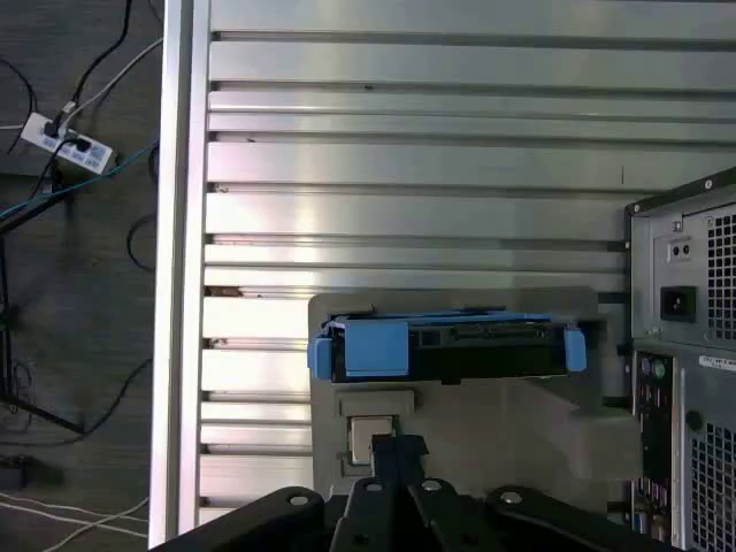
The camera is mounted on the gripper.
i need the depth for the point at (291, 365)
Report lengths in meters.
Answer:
I'd estimate 0.346 m.
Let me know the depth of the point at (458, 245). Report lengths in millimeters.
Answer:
I'd estimate 352 mm.
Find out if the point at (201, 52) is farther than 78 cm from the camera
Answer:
no
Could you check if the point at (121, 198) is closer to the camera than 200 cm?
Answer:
yes
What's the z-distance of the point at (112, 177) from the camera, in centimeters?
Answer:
Roughly 119.3 cm from the viewpoint.
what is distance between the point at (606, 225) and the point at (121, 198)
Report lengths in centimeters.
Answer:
Just about 119.2 cm.
